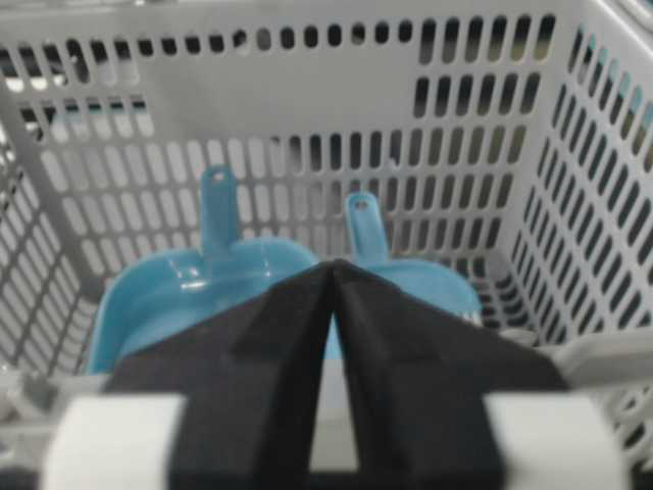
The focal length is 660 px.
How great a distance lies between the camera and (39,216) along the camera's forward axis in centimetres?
45.7

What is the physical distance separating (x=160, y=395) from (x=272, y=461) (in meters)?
0.016

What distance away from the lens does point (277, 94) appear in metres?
0.429

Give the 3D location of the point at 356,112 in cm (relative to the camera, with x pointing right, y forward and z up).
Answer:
(2.3, 44.2, 9.4)

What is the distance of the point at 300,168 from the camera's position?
47.1 centimetres

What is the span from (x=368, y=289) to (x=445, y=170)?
360mm

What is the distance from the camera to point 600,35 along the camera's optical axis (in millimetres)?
373

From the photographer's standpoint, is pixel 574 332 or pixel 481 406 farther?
pixel 574 332

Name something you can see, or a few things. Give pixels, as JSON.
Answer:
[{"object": "dustpan", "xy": [184, 296]}]

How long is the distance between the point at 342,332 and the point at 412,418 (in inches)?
2.51

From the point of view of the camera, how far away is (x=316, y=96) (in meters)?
0.432

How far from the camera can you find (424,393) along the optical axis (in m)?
0.079

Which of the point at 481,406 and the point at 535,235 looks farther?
the point at 535,235

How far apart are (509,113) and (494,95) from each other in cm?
1.8

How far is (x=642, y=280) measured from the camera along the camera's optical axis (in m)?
0.336

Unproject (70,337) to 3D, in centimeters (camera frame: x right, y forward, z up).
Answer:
(-17.7, 46.7, -5.8)

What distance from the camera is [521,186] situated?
472 millimetres
